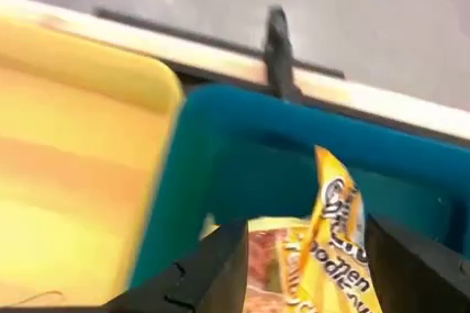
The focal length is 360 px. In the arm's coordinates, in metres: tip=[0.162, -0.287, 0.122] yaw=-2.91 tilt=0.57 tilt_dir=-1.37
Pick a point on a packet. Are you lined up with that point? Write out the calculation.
Packet: pixel (332, 291)
Where the gripper would land: (298, 239)
Error right in the image ≈ 0.017 m
Error up in the image ≈ -0.025 m
Image right, in the arm's axes = (cos(yaw), sin(yaw)) = (cos(-2.91), sin(-2.91)) = (-0.973, -0.230)
Image up, in the arm's axes = (-sin(yaw), cos(yaw)) = (0.230, -0.973)
Move = error right * image right + error up * image up = 0.017 * (-0.973, -0.230) + (-0.025) * (0.230, -0.973) = (-0.022, 0.020) m
Goal = tip + move = (0.162, -0.287) + (-0.022, 0.020) = (0.140, -0.267) m
Length of the move = sqrt((-0.022)^2 + 0.020^2) = 0.030 m
Lined up (within 0.02 m)? 0.030 >= 0.02, so no
